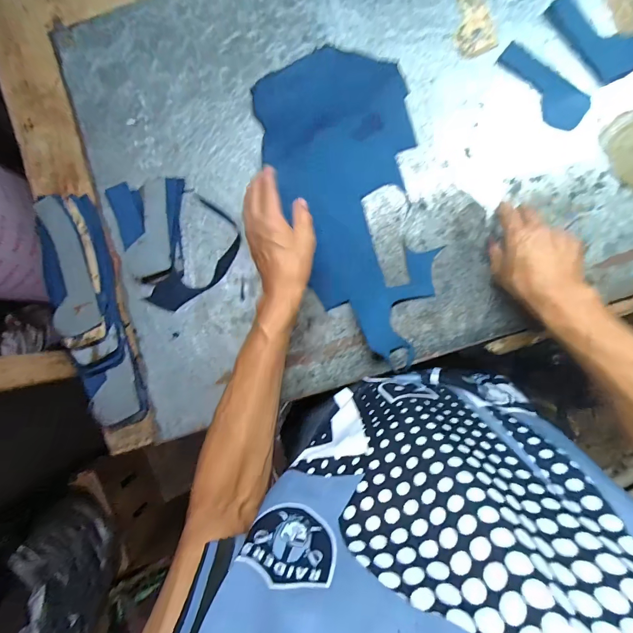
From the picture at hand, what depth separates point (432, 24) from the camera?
49.5 cm

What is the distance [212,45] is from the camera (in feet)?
1.678

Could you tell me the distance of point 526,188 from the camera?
47.3 cm

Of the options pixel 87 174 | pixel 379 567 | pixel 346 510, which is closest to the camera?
pixel 379 567

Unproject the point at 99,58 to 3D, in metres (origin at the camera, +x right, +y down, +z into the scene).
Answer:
(-0.312, -0.371, 0.508)

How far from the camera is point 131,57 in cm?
51.0

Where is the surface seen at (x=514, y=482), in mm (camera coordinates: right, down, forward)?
(145, 122, 259)

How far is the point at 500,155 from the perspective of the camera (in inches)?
18.96

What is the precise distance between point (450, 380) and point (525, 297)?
0.146 m

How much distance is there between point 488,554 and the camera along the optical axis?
7.77 inches

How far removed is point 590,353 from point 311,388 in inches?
12.19

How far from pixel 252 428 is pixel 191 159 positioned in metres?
0.387

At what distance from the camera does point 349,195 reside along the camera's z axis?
498mm

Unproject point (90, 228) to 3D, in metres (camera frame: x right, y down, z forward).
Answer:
(-0.313, -0.122, 0.490)

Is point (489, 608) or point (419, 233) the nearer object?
point (489, 608)

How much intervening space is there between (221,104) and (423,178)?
0.309m

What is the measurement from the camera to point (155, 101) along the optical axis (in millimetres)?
513

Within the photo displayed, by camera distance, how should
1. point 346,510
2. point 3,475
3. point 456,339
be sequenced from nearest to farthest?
1. point 346,510
2. point 456,339
3. point 3,475

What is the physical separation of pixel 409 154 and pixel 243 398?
1.277ft

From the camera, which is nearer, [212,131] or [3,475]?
[212,131]

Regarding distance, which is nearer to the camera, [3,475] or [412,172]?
[412,172]

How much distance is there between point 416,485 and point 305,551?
3.59 inches

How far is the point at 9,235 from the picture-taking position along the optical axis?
73.4 centimetres
